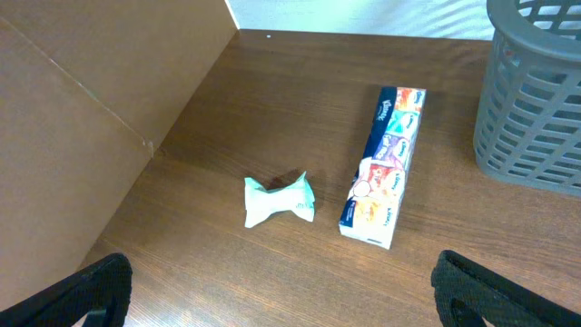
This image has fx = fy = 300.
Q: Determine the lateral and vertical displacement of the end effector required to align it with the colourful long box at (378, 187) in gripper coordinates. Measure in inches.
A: Move the gripper 4.9 in to the right and 5.7 in down.
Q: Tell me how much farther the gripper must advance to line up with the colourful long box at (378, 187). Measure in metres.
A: I'd say 0.295 m.
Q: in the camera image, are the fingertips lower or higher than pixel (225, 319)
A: In the camera image, the fingertips appear higher than pixel (225, 319).
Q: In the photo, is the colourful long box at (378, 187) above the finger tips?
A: Yes.
